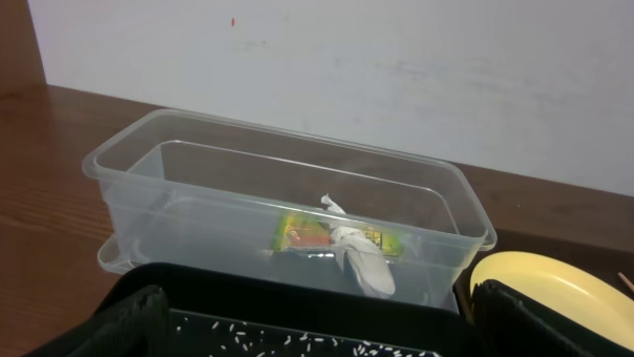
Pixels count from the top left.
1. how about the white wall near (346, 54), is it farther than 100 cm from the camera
No
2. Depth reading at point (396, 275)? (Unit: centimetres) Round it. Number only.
27
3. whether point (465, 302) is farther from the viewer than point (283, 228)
Yes
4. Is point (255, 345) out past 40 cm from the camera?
No
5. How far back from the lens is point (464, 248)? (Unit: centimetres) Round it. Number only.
25
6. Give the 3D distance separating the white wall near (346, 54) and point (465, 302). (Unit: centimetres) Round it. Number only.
40
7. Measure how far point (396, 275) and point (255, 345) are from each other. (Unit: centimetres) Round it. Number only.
12
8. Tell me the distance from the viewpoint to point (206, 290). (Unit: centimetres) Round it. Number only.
26
